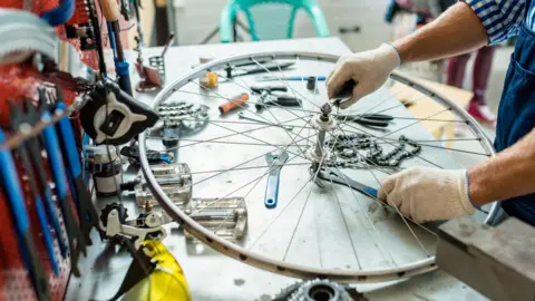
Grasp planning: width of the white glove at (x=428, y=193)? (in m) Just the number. 0.082
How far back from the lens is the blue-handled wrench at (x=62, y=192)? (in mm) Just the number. 1009
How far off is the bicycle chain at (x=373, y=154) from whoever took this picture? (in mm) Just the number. 1421
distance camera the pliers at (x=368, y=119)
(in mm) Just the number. 1545
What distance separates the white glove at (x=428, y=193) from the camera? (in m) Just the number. 1.199
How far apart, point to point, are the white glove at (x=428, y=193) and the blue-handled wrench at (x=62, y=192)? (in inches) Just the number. 21.6
